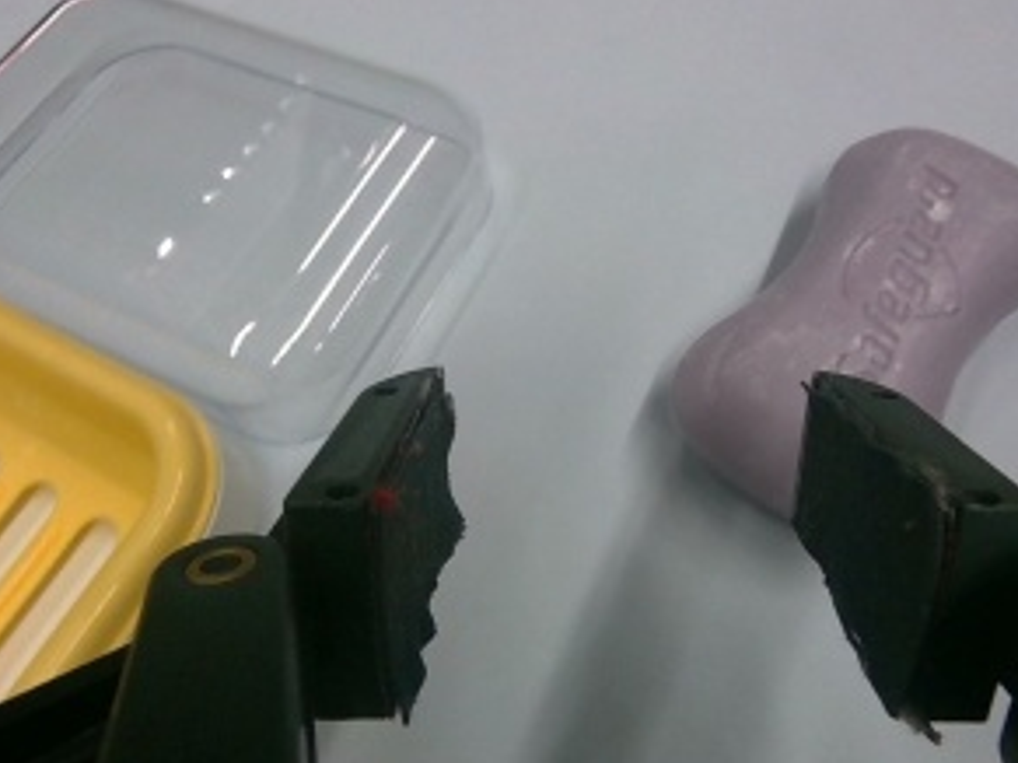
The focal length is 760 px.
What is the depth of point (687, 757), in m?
0.14
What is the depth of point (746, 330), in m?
0.14
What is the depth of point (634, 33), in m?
0.22
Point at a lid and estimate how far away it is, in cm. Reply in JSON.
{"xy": [204, 187], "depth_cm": 20.3}
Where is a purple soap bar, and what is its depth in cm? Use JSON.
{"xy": [935, 246], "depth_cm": 14.6}
